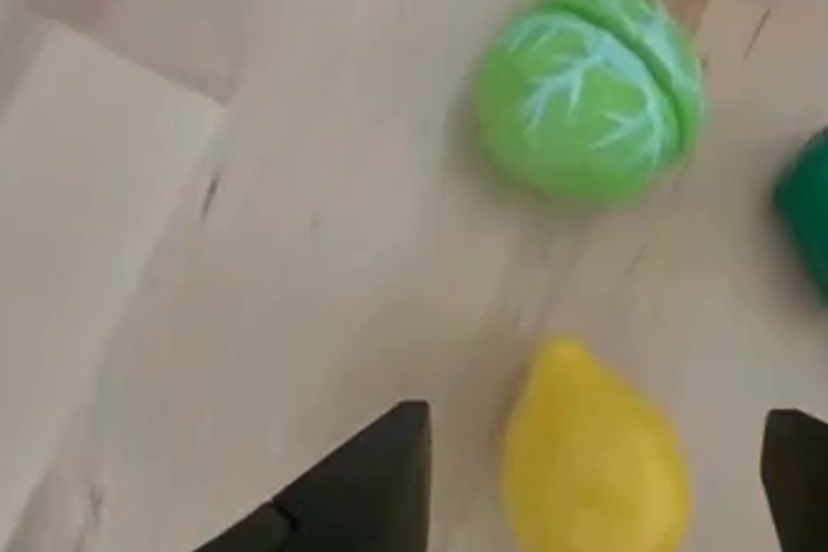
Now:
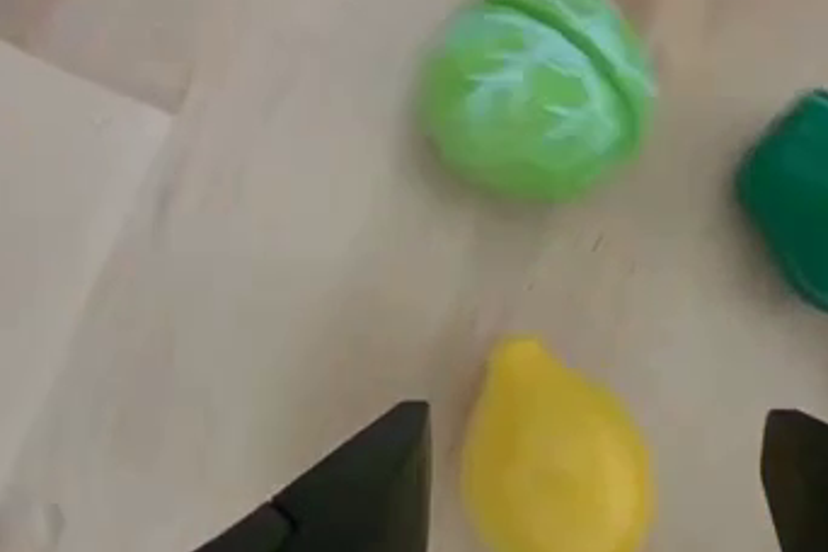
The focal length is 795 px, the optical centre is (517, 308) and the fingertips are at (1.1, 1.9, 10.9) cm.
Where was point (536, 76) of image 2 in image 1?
[594, 82]
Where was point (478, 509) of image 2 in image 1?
[515, 509]
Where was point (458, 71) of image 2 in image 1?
[517, 73]
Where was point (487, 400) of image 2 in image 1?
[527, 401]
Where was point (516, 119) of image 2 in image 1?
[572, 124]
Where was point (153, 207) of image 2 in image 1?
[201, 198]
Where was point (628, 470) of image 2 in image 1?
[665, 475]
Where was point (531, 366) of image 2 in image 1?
[573, 369]
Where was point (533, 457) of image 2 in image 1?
[572, 459]
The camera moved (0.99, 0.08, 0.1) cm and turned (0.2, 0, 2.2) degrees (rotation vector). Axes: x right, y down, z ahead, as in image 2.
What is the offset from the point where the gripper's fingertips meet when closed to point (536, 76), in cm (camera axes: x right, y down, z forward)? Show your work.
In image 1: (594, 82)
Lens distortion: small
With the camera's turn undone = (594, 82) rotated by (-0.2, 0, -2.2) degrees = (585, 82)
Disparity in x = 585 - 536 = 49 px
Pixels from centre = 585 - 517 = 68 px
Depth = (focal length × move right - pixels from centre × move ahead) / disparity = (795 × 0.99 - 68 × 0.1) / 49 = (787.05 - 6.8) / 49 = 780.25 / 49 = 15.9 cm
Right of the camera = (x - centre x) × depth / focal length = (536 - 517) × 15.9 / 795 = 0.4 cm
Down from the camera = (y - centre y) × depth / focal length = (76 - 308) × 15.9 / 795 = -4.6 cm
Offset = (right, down, depth) - fingertips = (0.4, -4.6, 15.9) - (1.1, 1.9, 10.9) = (-0.7, -6.5, 5.0) cm
Between the fingers? no
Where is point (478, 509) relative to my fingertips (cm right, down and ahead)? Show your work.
In image 1: (515, 509)
Lens distortion: small
With the camera's turn undone = (515, 509) rotated by (-0.2, 0, -2.2) degrees = (523, 512)
Disparity in x = 523 - 478 = 45 px
Pixels from centre = 523 - 517 = 6 px
Depth = (focal length × move right - pixels from centre × move ahead) / disparity = (795 × 0.99 - 6 × 0.1) / 45 = (787.05 - 0.6) / 45 = 786.45 / 45 = 17.5 cm
Right of the camera = (x - centre x) × depth / focal length = (478 - 517) × 17.5 / 795 = -0.9 cm
Down from the camera = (y - centre y) × depth / focal length = (509 - 308) × 17.5 / 795 = 4.4 cm
Offset = (right, down, depth) - fingertips = (-0.9, 4.4, 17.5) - (1.1, 1.9, 10.9) = (-2.0, 2.5, 6.6) cm
Between the fingers? no
